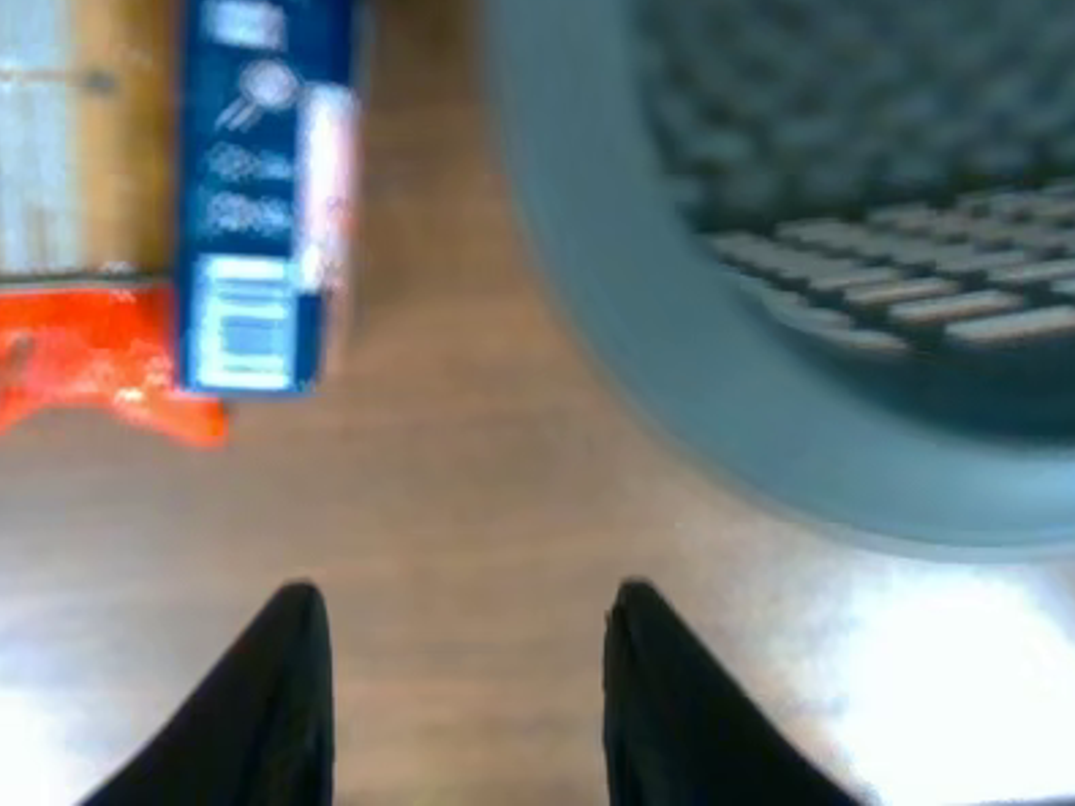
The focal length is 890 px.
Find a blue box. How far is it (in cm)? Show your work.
Location: (262, 102)
Endpoints: (180, 111), (355, 111)
Span in the image = 355 - 180 = 175 px
Physical span ~ 6.0 cm
Depth = focal length * physical span / span in the image = 890 * 6.0 / 175 = 30.5 cm
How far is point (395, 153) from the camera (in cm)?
38.2
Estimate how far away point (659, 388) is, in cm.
11.6
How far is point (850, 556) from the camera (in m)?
0.406
